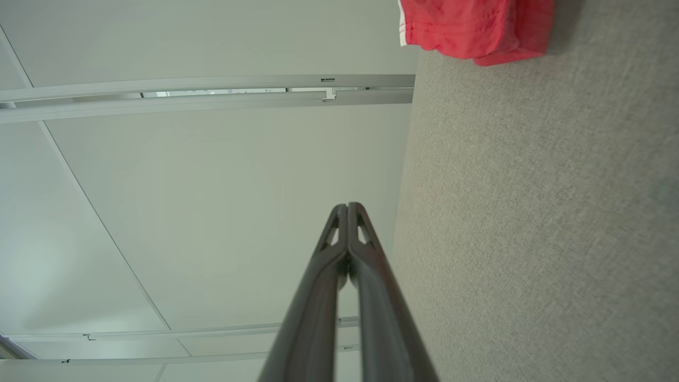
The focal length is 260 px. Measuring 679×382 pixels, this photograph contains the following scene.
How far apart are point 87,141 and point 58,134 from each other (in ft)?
0.241

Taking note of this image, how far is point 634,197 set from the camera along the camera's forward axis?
0.342 feet

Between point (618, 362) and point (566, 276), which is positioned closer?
point (618, 362)

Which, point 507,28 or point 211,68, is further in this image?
point 211,68

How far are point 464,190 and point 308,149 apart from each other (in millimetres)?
551

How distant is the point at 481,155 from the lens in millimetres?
205

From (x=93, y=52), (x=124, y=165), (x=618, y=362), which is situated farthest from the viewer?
(x=124, y=165)

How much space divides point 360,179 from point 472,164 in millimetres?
590

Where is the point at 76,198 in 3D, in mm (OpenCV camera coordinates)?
(-769, 20, 728)

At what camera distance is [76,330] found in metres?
1.048

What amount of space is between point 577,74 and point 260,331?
1301mm

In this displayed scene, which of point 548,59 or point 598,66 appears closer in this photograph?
point 598,66

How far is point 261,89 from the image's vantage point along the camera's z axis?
641 millimetres

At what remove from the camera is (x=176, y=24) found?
0.553 m

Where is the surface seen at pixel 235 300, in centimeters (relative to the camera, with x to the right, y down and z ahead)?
(-41.0, 43.0, 101.9)

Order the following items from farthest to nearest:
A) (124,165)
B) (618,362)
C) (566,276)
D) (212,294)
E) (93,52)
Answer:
(212,294), (124,165), (93,52), (566,276), (618,362)

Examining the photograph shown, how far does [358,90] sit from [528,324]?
61.6 cm

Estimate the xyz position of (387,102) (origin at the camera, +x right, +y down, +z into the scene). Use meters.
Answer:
(0.125, -0.235, 0.696)

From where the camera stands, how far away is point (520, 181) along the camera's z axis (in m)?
0.166

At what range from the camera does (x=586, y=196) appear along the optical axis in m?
0.124

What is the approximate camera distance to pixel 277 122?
0.682 metres

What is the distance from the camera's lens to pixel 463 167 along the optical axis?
231 mm

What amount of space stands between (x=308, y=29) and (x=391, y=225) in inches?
25.13
